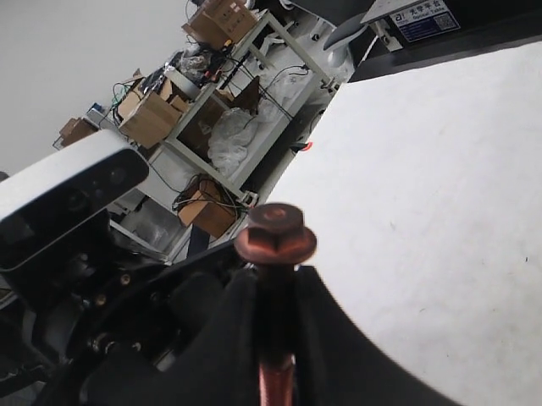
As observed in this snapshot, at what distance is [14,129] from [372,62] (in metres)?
2.90

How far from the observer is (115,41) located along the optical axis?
3.09 meters

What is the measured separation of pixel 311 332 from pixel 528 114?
0.48m

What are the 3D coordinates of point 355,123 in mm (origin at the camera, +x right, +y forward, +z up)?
(142, 733, 109)

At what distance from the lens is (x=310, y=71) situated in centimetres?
258.5

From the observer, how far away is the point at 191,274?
0.708 ft

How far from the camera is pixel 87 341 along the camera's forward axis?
0.618ft

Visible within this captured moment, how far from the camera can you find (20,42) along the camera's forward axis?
9.399 feet

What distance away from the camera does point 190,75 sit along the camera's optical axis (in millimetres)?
2209

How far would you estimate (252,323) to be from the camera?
0.311 feet

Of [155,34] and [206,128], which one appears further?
[155,34]

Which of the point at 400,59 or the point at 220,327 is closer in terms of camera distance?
the point at 220,327

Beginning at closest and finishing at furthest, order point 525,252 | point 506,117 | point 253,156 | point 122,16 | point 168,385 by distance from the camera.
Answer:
1. point 168,385
2. point 525,252
3. point 506,117
4. point 253,156
5. point 122,16

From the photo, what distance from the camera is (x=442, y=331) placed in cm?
37.5

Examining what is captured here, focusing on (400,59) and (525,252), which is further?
(400,59)

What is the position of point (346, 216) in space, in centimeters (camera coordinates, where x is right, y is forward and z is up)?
(10.0, 58.0, -4.4)

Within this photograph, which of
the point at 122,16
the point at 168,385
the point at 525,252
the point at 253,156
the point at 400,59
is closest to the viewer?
the point at 168,385

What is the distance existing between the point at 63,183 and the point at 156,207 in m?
3.01

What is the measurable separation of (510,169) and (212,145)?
2.14 m

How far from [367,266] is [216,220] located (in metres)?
1.89

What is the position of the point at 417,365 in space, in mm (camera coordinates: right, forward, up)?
(127, 371, -161)

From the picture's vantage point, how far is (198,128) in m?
2.50

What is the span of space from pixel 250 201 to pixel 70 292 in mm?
2194
